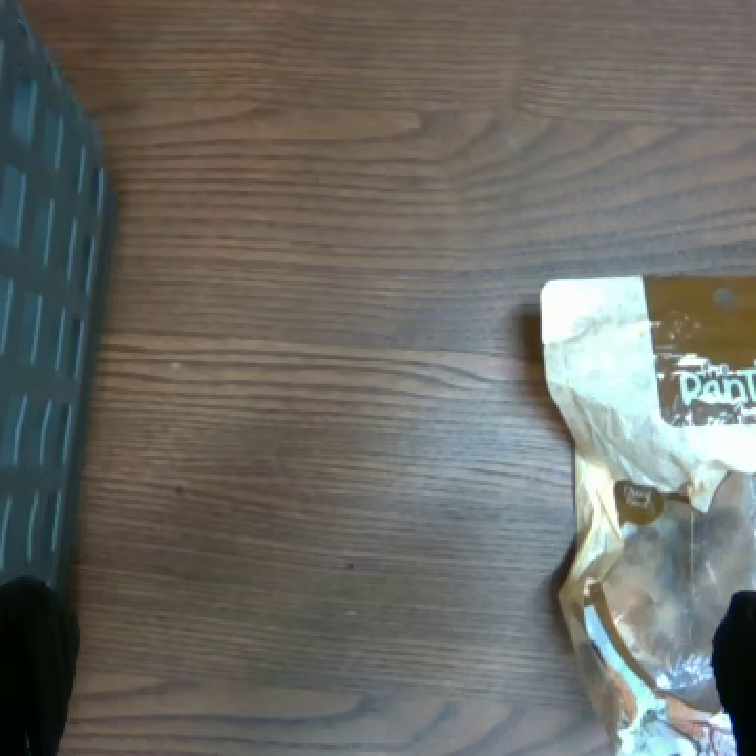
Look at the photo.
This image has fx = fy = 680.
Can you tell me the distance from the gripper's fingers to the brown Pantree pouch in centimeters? 22.3
